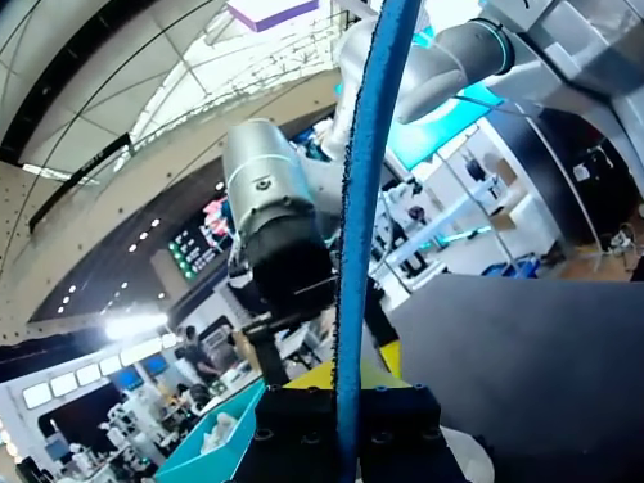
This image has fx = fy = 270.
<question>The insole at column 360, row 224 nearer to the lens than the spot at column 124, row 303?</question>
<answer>Yes.</answer>
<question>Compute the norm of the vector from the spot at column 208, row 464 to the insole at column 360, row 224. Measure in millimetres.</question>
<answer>~556 mm</answer>
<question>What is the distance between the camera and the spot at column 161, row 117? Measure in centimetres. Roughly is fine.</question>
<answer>Depth: 494 cm.</answer>
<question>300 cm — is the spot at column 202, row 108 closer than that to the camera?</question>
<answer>No.</answer>
